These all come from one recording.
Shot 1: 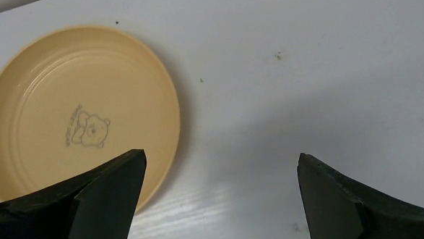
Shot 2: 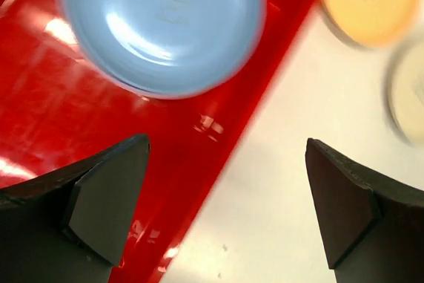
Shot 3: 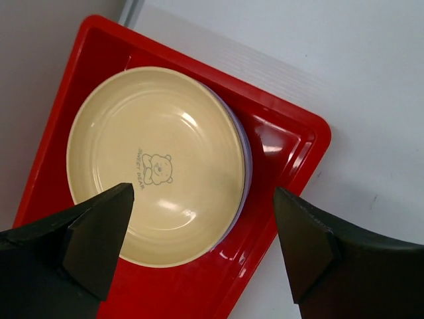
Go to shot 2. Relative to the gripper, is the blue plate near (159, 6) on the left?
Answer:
Yes
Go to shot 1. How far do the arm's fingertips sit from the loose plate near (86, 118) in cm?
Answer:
20.3 cm
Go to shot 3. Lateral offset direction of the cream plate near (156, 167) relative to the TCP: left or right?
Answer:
Left
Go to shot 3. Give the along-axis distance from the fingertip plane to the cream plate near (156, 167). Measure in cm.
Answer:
9.0 cm
